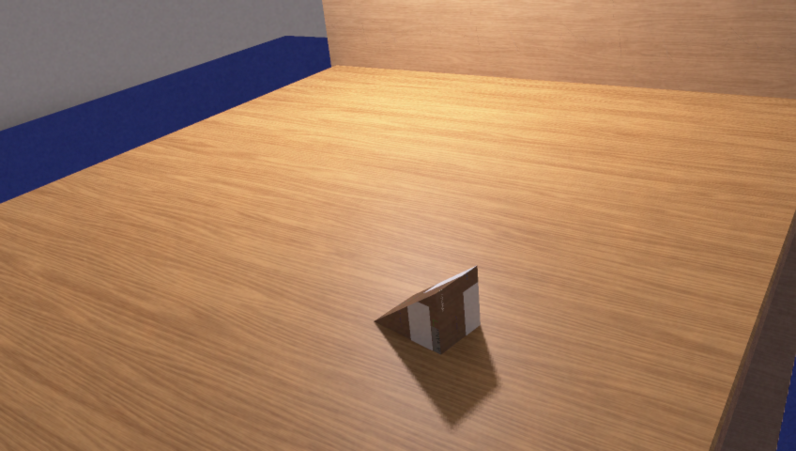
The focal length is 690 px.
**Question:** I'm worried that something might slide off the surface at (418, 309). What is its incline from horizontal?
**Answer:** 90 deg

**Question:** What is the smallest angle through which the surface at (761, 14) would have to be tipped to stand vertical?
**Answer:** 0 deg

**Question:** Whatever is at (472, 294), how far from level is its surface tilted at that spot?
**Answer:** 90 deg

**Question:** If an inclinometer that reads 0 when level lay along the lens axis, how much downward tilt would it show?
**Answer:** 27 deg

